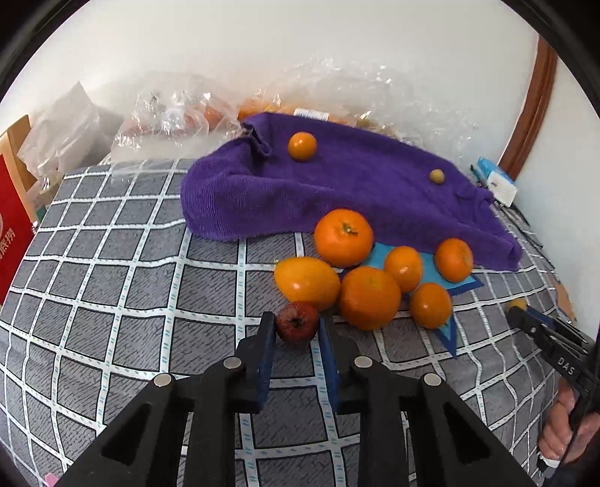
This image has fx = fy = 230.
[INFO] the small dark-red strawberry-like fruit near [297, 321] z-depth: 112 mm
[INFO] depth reading for pixel [465, 379]: 116 mm
[INFO] pixel [308, 333] range from camera: 112 mm
[INFO] pixel [374, 76] depth estimate: 326 mm
[INFO] estimated depth of pixel [306, 385]: 110 mm
[INFO] further back: pixel [375, 133] or pixel [288, 309]: Pixel [375, 133]
